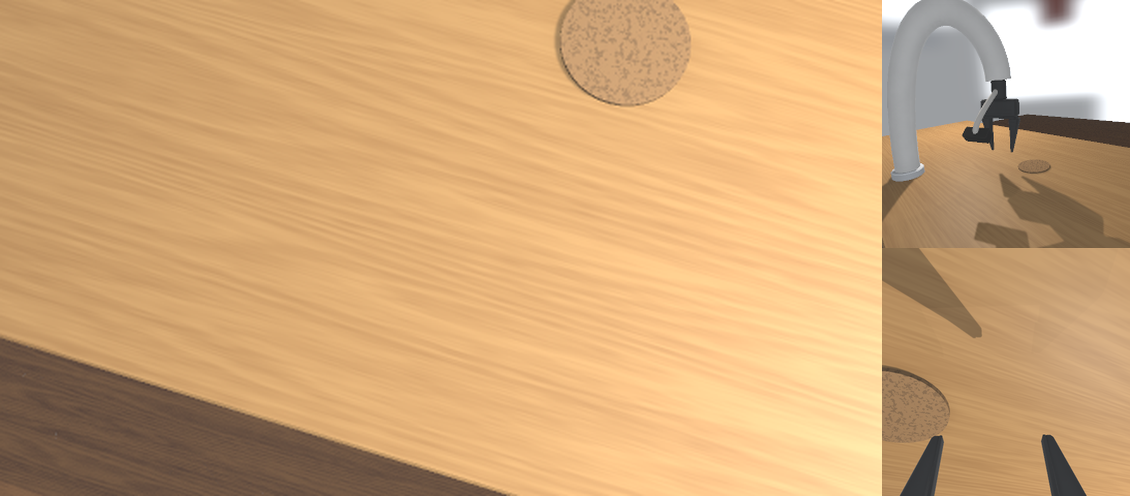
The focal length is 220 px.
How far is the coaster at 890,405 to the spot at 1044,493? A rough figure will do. About 265 mm, straight-line.
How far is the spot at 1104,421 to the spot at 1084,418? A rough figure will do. About 22 mm, straight-line.
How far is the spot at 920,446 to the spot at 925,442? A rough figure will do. About 8 mm, straight-line.
